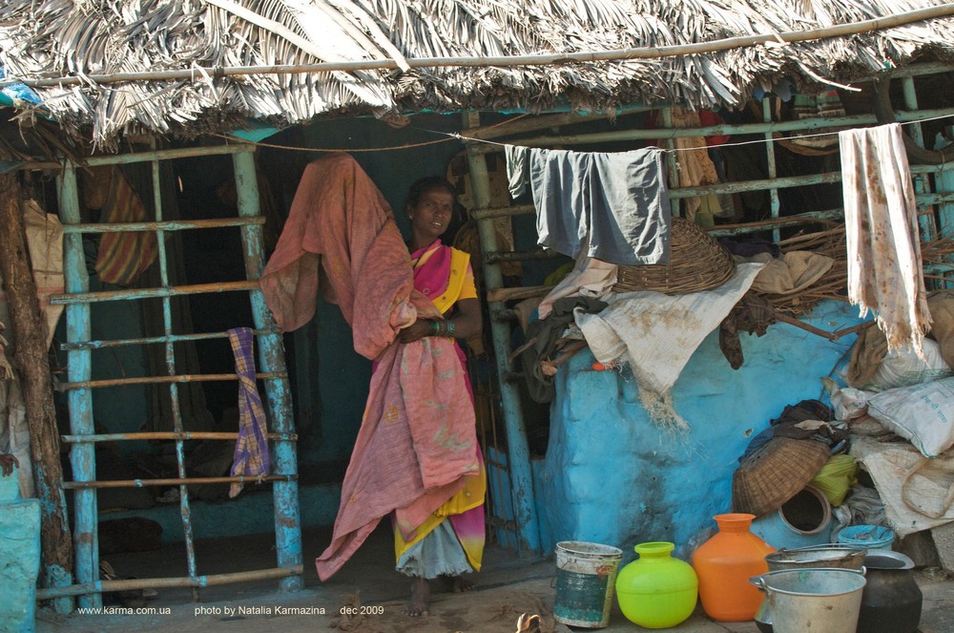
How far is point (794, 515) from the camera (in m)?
5.090
